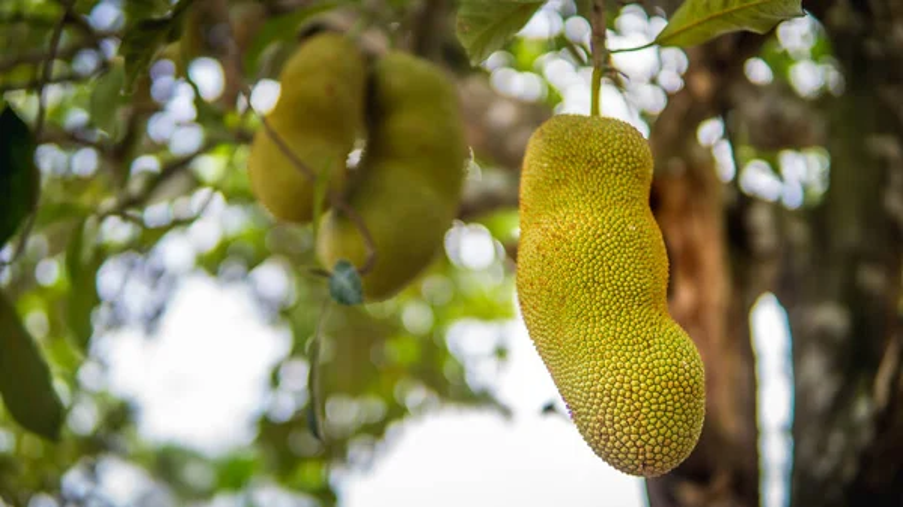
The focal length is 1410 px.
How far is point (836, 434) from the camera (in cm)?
213.0
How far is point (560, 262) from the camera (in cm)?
134.0
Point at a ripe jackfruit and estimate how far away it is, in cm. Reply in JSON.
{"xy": [607, 295], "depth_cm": 132.5}
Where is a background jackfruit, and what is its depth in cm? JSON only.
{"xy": [401, 175], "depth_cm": 185.3}
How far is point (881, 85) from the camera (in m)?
2.337
